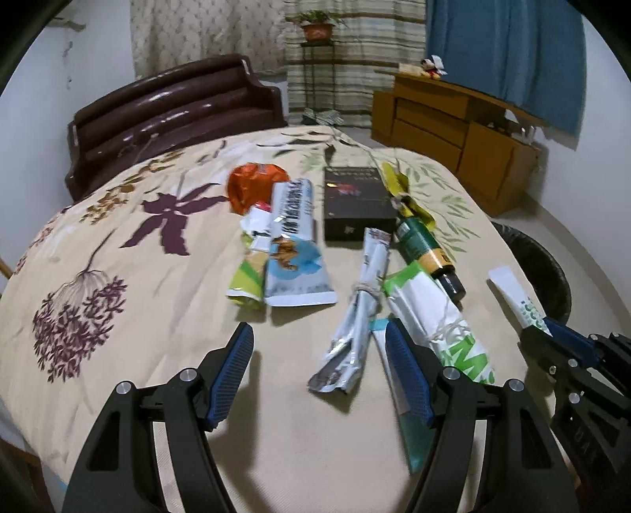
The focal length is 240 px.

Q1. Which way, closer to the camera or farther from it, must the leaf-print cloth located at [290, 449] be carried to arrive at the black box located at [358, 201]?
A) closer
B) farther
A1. B

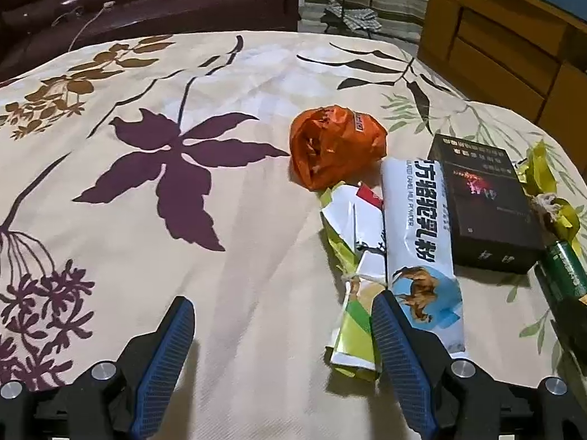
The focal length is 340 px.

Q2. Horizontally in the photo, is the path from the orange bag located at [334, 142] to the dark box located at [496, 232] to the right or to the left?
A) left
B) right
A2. B

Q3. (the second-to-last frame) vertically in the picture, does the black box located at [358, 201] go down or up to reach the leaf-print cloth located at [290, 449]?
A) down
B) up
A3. A

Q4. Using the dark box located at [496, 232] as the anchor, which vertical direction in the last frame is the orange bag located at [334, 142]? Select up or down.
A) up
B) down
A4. A

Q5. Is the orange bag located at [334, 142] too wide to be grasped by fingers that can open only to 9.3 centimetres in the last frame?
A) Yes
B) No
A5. B

